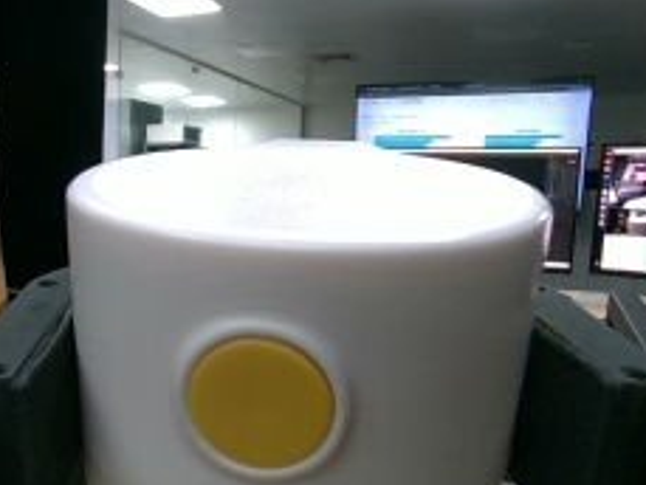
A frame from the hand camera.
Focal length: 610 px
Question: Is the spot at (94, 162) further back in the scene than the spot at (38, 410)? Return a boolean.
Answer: true

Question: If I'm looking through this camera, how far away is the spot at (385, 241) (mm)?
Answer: approx. 61 mm

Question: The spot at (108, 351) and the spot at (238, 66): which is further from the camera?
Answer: the spot at (238, 66)

